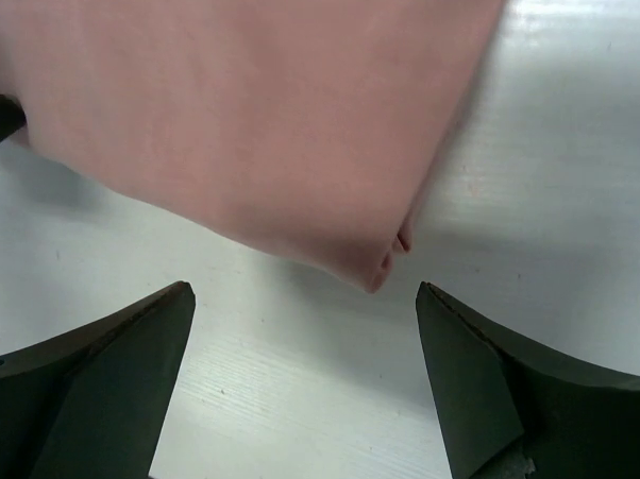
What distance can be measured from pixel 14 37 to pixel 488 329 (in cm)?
22.4

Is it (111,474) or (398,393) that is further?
(398,393)

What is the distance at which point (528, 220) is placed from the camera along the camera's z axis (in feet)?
0.452

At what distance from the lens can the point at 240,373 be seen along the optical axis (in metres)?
0.238

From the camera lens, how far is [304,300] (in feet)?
0.640

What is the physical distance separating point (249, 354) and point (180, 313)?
10.1cm

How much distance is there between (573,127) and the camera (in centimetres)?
12.3

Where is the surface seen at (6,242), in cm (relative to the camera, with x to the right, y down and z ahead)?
(-23.1, 0.2, 30.5)

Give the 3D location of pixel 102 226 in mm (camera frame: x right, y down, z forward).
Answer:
(-128, -7, 245)

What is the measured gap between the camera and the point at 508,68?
4.90 inches

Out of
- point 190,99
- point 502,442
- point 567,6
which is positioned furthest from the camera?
point 190,99

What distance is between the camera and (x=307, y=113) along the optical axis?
13.9 cm

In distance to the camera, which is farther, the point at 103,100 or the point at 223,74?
the point at 103,100

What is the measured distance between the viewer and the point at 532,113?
0.126 meters

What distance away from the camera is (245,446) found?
265 mm

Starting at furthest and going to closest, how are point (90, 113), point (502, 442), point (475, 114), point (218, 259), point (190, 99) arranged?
point (218, 259), point (90, 113), point (190, 99), point (475, 114), point (502, 442)

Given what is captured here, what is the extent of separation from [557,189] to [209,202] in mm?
121

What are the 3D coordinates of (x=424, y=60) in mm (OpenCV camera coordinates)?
(31, -53, 122)

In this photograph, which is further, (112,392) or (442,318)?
(442,318)

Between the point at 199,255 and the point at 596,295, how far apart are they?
0.174m

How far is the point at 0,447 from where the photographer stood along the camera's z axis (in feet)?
0.203

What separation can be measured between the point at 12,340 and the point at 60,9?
32.2cm

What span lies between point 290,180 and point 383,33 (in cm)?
5.4
